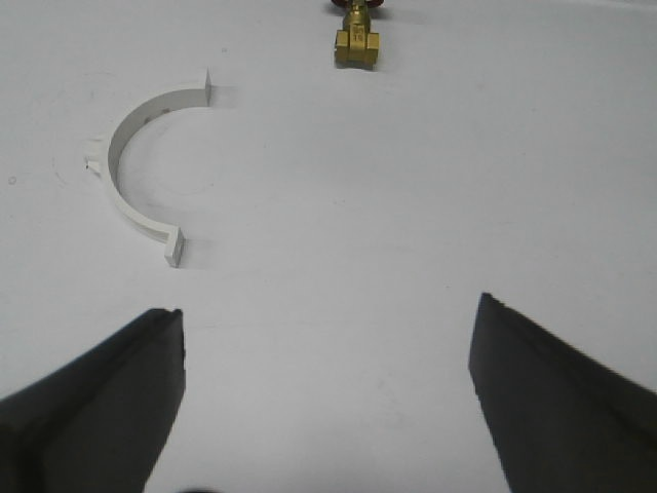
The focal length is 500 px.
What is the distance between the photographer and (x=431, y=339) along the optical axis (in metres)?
0.324

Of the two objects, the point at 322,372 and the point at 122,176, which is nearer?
the point at 322,372

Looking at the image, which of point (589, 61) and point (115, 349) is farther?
point (589, 61)

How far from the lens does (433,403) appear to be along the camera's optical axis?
0.307m

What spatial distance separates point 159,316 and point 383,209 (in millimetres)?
268

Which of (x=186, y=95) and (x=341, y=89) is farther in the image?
(x=341, y=89)

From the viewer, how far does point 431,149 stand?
1.268 ft

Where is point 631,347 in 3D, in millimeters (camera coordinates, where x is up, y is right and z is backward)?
(-81, 198, -332)

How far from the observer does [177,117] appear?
0.379 m

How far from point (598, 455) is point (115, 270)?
30.7 cm

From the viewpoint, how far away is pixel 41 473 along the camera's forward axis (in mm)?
64

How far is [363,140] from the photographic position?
38.5cm

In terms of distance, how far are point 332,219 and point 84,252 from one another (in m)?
0.164

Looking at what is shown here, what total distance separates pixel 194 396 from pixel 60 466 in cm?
24.3

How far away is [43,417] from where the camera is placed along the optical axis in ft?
0.218

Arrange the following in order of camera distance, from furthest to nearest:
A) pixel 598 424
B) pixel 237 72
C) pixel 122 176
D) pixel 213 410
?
pixel 237 72
pixel 122 176
pixel 213 410
pixel 598 424

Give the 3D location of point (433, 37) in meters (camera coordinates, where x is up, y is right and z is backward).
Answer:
(0.160, 0.090, -0.436)

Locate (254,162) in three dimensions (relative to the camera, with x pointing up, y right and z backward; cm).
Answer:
(4.4, -5.5, -36.8)

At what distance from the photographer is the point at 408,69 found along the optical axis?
419mm

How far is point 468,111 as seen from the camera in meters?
0.405

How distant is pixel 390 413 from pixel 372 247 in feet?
0.353

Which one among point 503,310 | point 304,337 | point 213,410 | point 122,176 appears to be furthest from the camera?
point 122,176

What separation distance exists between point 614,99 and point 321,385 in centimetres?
33.6
